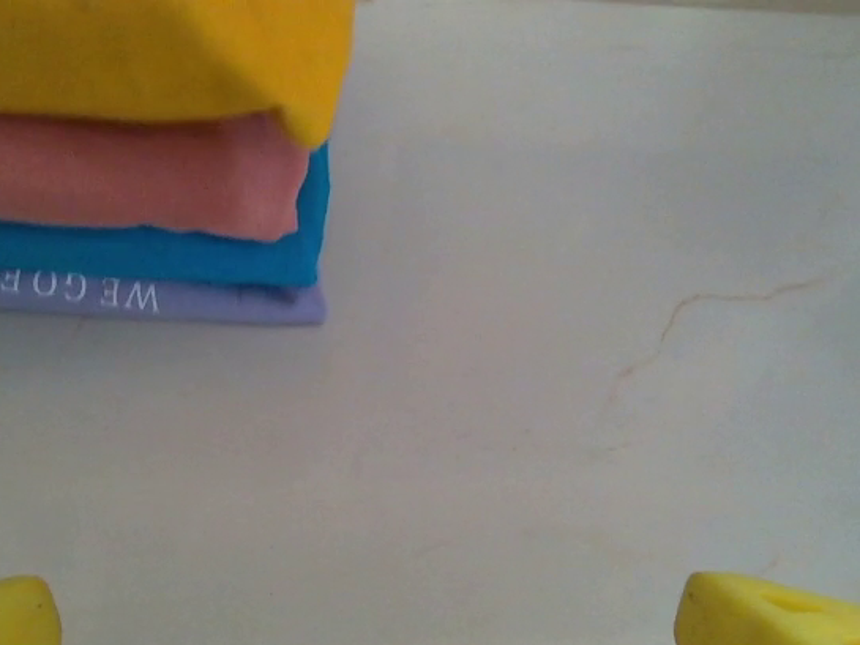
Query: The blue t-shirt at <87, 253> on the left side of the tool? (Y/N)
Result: Y
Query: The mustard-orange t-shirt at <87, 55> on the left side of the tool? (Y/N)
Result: Y
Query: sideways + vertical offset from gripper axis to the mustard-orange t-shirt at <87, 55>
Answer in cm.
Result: 6.1cm to the left; 7.7cm up
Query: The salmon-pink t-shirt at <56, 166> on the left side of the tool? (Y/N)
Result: Y
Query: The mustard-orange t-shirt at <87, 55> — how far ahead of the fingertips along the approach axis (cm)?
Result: 8.3cm
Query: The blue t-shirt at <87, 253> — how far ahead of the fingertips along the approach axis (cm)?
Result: 11.3cm
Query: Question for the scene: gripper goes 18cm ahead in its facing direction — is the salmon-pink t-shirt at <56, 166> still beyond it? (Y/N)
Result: N
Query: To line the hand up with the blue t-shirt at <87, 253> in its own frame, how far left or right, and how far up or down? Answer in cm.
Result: 8.3cm to the left; 2.5cm up
